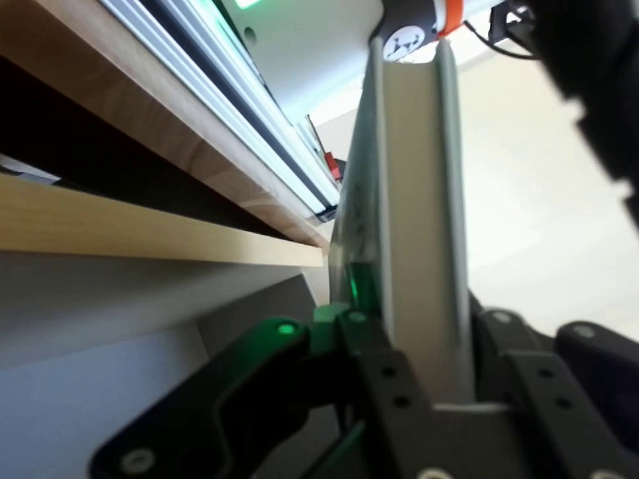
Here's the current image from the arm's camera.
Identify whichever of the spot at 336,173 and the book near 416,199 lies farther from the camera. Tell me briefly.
The spot at 336,173, by depth.
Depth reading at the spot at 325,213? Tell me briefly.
About 62 centimetres.
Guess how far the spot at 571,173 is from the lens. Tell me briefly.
Roughly 225 centimetres from the viewpoint.
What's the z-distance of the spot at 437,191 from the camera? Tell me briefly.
Maybe 14 centimetres.
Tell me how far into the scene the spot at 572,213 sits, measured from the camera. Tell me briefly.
Roughly 223 centimetres.
